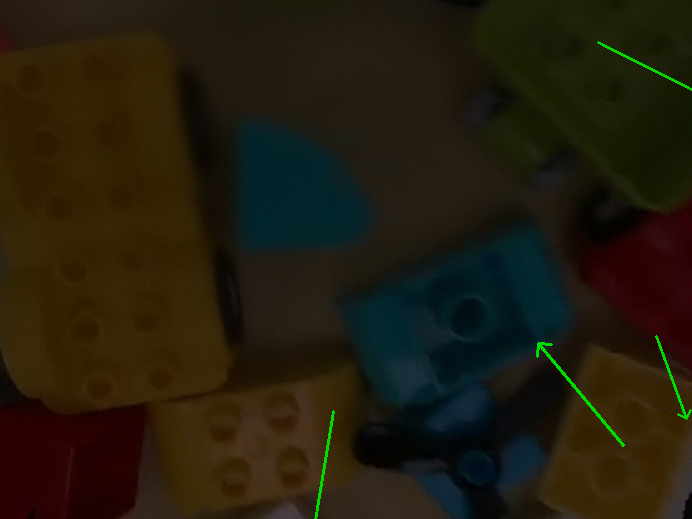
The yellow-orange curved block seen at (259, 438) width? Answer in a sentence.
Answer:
The width of the yellow-orange curved block seen at (259, 438) is 0.041 m.
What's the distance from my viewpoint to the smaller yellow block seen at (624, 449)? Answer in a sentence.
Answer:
The range from the camera to the smaller yellow block seen at (624, 449) is 0.198 m.
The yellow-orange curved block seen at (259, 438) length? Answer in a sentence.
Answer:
The estimate for the length of the yellow-orange curved block seen at (259, 438) is 0.058 m.
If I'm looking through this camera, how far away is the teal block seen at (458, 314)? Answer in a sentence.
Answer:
The camera is separated from the teal block seen at (458, 314) by 0.199 m.
